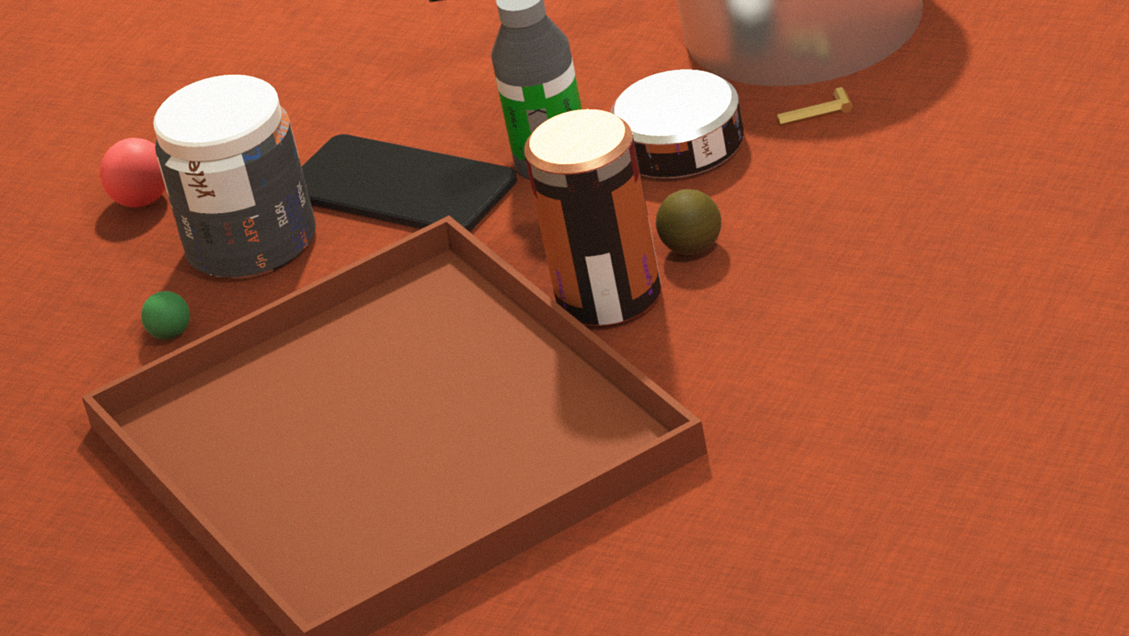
The camera sees the hex key at <818, 110> at a depth of 2.25 m.
Of the ball at <132, 173> and the point at <403, 525>, the one in front from the camera's view is the point at <403, 525>.
The distance from the camera to the point at <235, 194> is 2.17 m.
From the lens, the bottle at <531, 73> is about 2.20 m away.
Relative to the camera, the point at <206, 211> sits at a depth of 2.18 m.
The camera is separated from the point at <856, 278> by 2.10 m.
In camera coordinates, the point at <1054, 286> has a depth of 2.06 m.
In this image, the depth of the point at <372, 302> is roughly 2.17 m.
